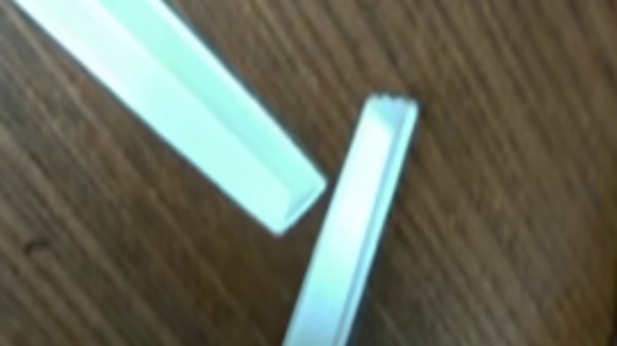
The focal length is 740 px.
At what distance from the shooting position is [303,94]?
0.292ft

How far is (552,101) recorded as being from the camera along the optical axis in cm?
9.7

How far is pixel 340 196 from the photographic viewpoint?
9.1cm

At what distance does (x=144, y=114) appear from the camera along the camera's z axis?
85mm

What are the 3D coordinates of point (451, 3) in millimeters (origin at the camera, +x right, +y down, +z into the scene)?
(17, -20, 92)

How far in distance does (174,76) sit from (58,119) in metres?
0.01

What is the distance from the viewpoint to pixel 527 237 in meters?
0.10

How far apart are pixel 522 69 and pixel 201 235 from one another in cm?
4.4

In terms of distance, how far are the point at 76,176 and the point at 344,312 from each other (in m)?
0.04

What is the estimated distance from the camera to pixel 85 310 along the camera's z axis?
0.285 ft

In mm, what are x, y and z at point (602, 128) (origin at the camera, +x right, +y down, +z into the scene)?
(37, -5, 99)

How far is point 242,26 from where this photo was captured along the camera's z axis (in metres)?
0.09

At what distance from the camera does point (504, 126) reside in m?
0.10

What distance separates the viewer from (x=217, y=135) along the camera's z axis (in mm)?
87

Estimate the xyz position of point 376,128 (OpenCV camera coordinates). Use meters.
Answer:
(0.008, -0.005, 0.091)

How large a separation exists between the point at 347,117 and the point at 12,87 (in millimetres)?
39

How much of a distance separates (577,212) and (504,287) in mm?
13

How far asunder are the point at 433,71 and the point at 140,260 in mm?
42
